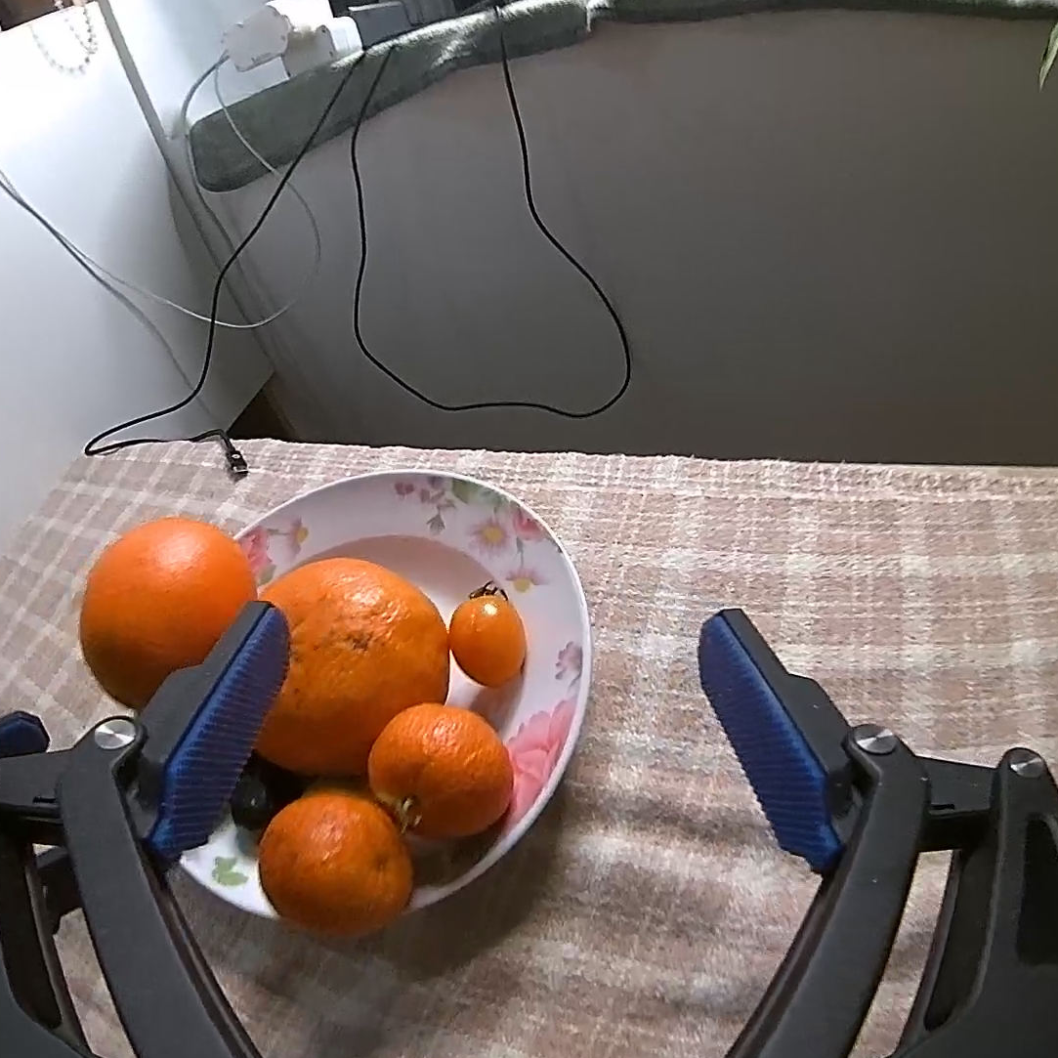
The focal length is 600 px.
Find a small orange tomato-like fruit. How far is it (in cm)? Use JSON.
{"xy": [487, 637], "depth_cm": 18.0}
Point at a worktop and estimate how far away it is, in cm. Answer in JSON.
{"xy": [876, 576], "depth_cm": 18.7}
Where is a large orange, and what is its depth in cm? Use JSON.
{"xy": [353, 674], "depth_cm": 15.6}
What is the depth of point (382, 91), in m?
0.42
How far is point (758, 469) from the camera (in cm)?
24.4
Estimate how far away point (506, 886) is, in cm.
14.8
